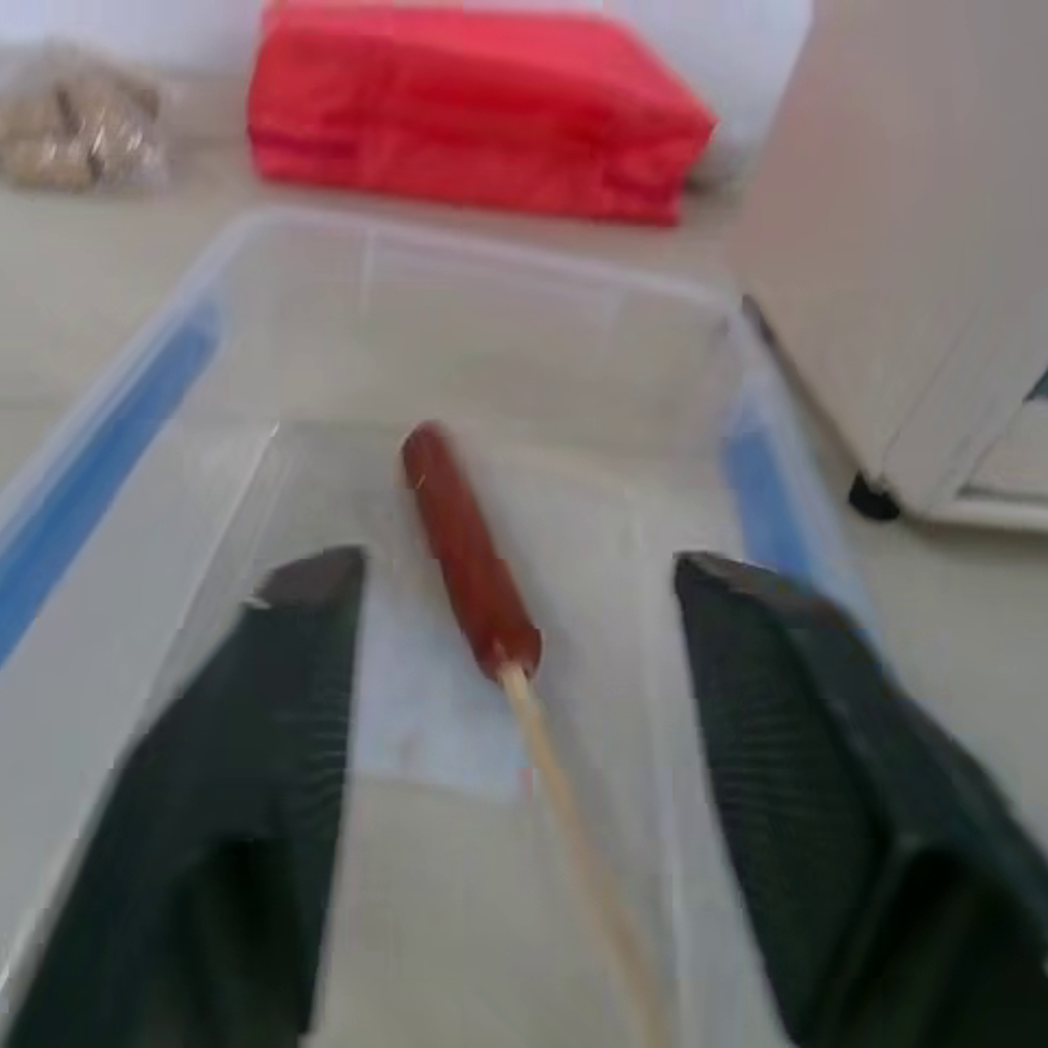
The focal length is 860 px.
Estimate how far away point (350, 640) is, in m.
0.087
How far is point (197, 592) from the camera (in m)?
0.211
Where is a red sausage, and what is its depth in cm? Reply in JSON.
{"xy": [485, 599], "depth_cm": 20.4}
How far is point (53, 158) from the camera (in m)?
0.384
